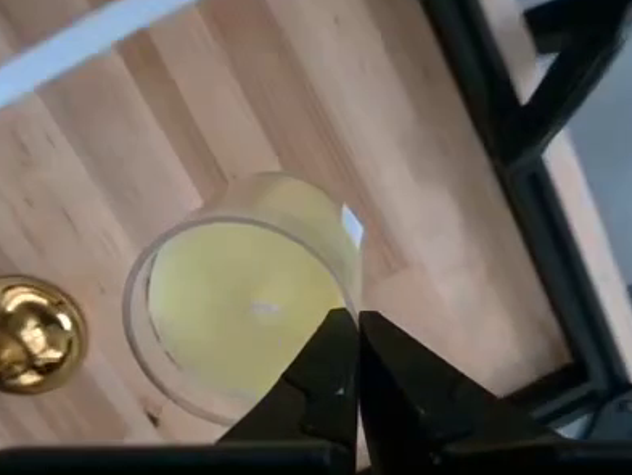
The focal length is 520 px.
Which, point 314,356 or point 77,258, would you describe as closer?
point 314,356

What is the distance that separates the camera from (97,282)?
274mm

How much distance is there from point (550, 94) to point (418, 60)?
0.211ft

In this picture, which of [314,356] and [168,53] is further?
[168,53]

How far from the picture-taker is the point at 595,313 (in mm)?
275

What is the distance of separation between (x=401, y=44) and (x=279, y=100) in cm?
6.6

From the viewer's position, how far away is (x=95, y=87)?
0.824ft

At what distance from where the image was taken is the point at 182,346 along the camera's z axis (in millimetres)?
121

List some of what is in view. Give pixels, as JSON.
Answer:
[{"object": "clear glass", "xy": [224, 313]}]

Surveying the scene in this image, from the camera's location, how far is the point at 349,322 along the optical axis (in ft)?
0.321

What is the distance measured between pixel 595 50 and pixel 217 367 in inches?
8.39

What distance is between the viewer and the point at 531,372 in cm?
30.6

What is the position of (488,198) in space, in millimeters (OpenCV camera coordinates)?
(92, -21, 280)

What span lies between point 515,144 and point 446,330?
0.357 feet

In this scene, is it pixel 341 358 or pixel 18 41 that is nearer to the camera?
pixel 341 358

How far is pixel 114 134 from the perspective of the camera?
0.845ft

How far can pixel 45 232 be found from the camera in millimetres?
268

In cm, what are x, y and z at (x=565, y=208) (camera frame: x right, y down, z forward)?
(12.8, -1.5, 26.8)
